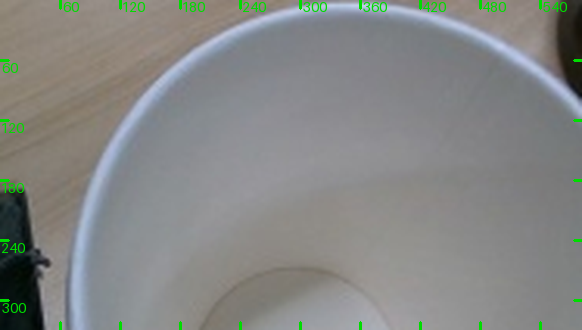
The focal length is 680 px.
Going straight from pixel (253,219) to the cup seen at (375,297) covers 48 mm.
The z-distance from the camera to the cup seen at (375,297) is 189 mm.
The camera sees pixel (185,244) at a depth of 144 mm.
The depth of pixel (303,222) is 172 mm.
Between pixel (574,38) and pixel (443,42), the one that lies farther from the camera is pixel (574,38).
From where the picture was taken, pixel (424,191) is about 145 mm away.
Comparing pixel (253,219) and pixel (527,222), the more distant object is pixel (253,219).
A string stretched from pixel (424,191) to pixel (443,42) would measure 41 mm.
